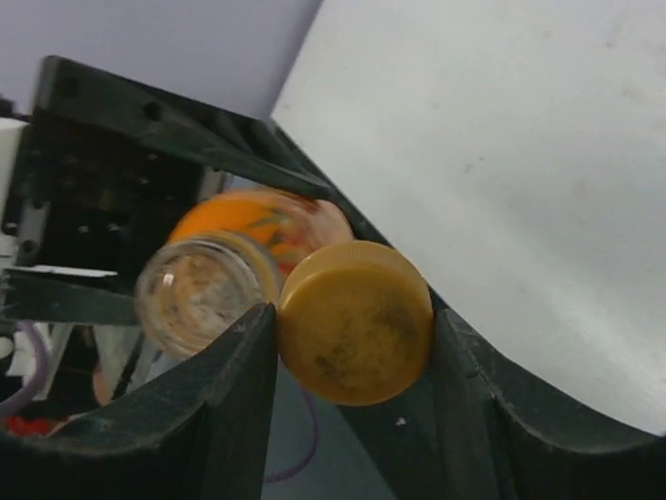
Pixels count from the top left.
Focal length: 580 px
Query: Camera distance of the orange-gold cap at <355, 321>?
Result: 138 millimeters
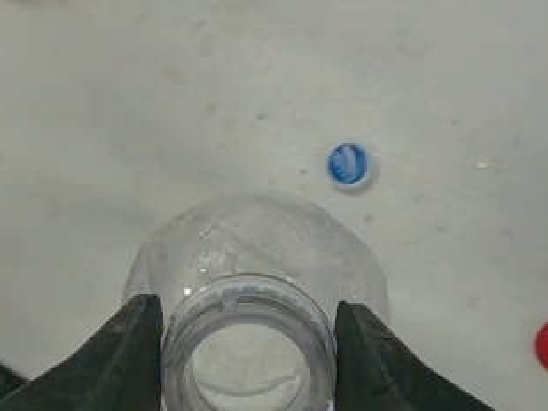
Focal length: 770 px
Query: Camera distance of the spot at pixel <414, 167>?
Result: 468 millimeters
